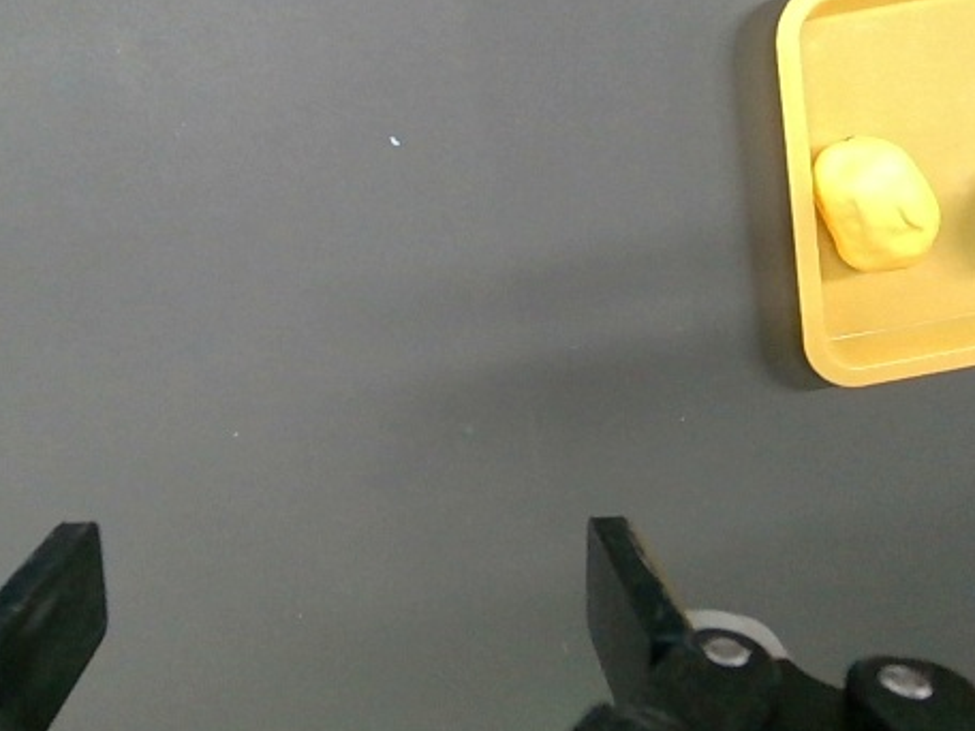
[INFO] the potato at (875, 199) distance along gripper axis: 333mm
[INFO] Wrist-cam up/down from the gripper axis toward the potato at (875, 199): Up
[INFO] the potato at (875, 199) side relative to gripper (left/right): Right
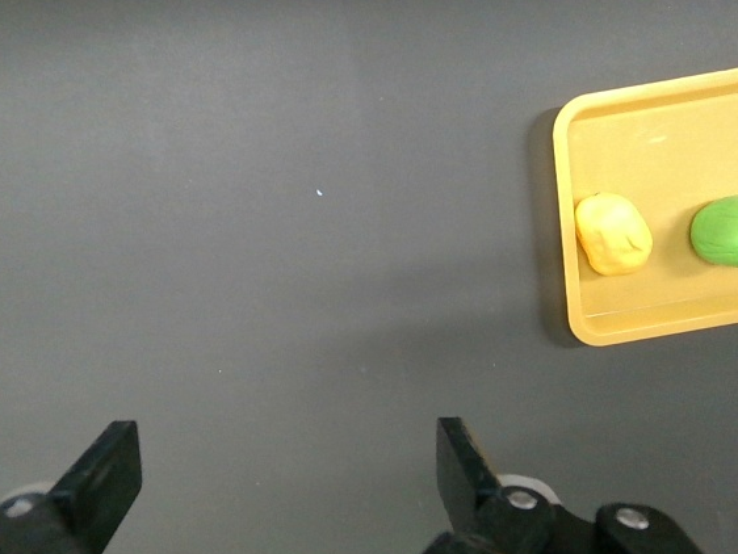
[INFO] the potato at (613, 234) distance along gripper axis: 334mm
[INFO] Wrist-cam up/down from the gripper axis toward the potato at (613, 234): Up
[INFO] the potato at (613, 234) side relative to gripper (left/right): Right
